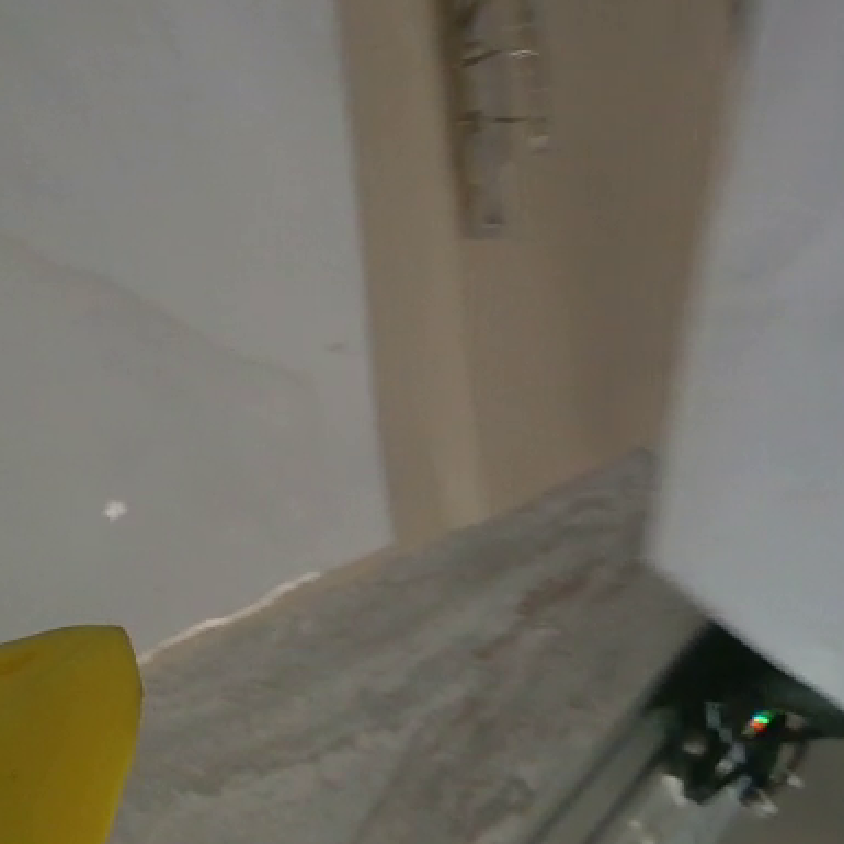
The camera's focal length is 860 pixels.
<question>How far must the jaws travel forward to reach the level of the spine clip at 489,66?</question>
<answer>roughly 0.275 meters</answer>
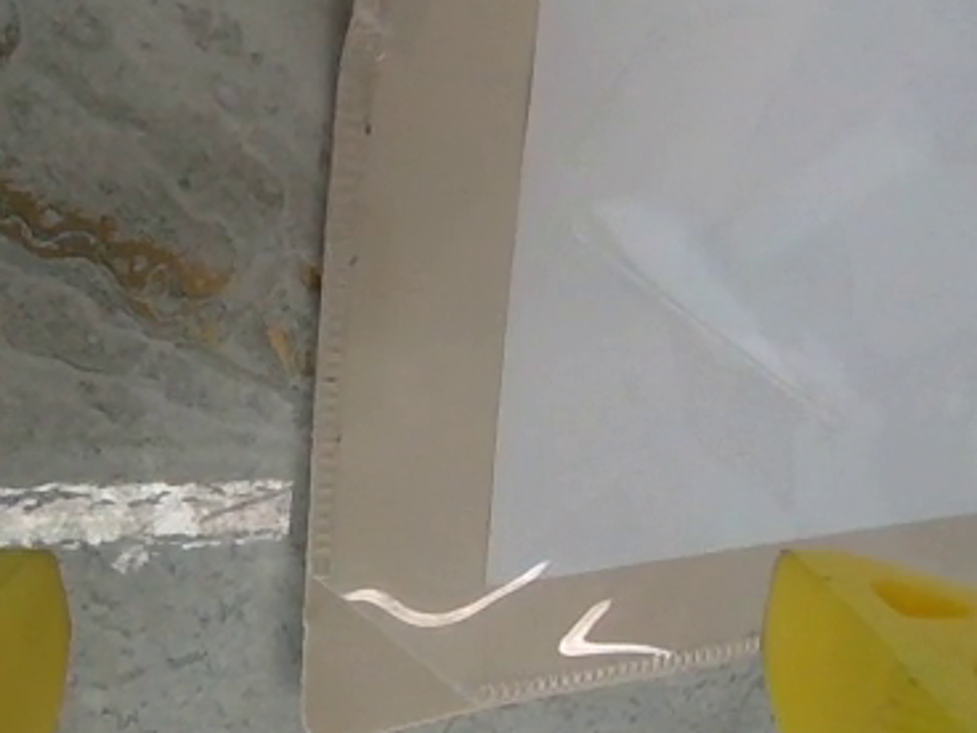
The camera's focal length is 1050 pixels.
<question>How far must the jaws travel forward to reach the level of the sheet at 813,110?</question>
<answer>roughly 0.080 meters</answer>
